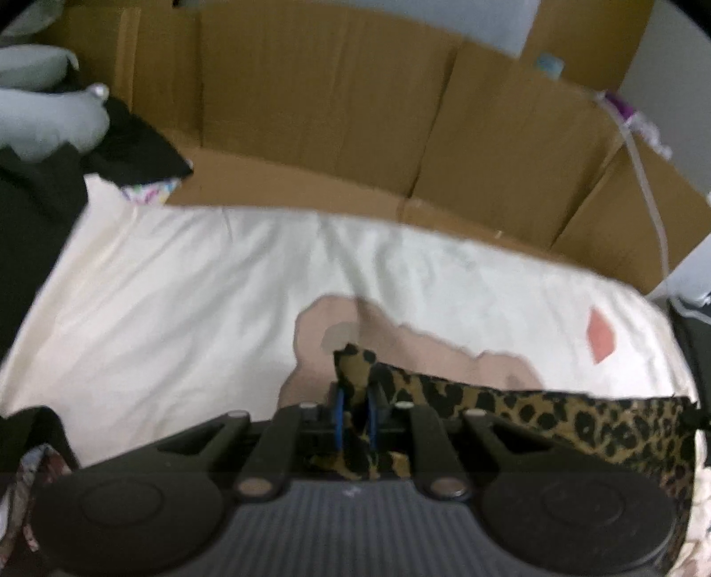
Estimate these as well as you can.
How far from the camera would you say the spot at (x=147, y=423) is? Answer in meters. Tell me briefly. The distance from the camera to the spot at (x=147, y=423) is 0.157 meters.
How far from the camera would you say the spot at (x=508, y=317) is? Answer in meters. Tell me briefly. The distance from the camera to the spot at (x=508, y=317) is 0.262 meters.
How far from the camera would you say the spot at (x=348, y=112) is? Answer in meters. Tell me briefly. The distance from the camera to the spot at (x=348, y=112) is 0.270 meters.
